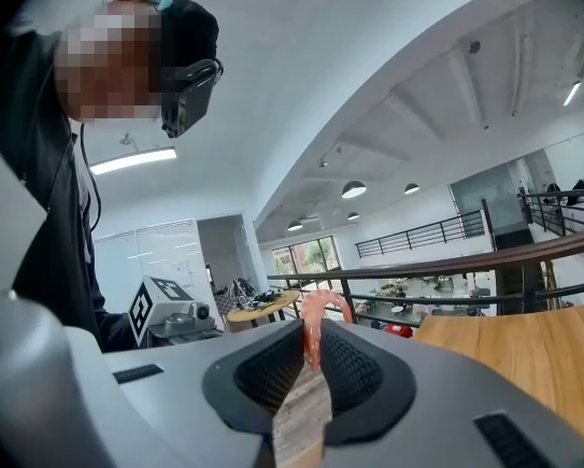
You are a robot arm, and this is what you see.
The surface at (421, 194) and the surface at (379, 192) are 170 cm apart.
Comparing how far the surface at (400, 314) and the surface at (246, 158) are from the camera, the nearer is the surface at (246, 158).
The range from the camera to the surface at (421, 194) is 491 cm.
The surface at (407, 214) sits 554 cm from the camera.
The depth of the surface at (196, 137) is 242 cm.
From the surface at (407, 214) to the surface at (246, 158) it is 600 cm.
The z-distance from the camera to the surface at (198, 214) is 283 cm.
The distance from the camera to the surface at (379, 192) is 617 cm.
